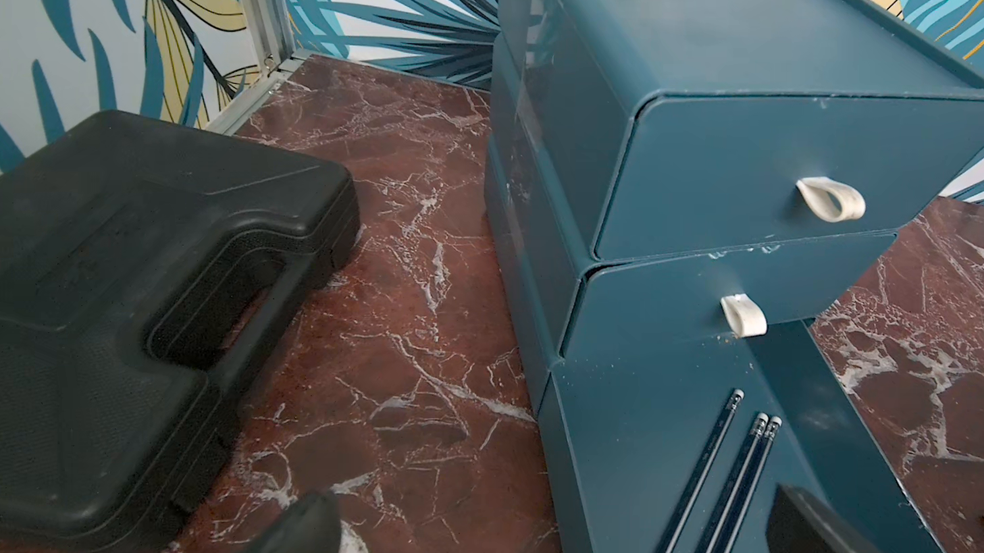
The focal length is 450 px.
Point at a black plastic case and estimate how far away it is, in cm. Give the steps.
Position in the image: (83, 281)
Endpoints: (64, 548), (156, 121)
Apparent size = √((156 − 64)² + (548 − 121)²) = 437 px
Physical size ≈ 25.3 cm
Depth = focal length × physical size ÷ apparent size = 450 × 25.3 ÷ 437 = 26.1 cm
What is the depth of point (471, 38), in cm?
54.5
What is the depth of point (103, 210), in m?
0.268
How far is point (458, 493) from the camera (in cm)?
26.5
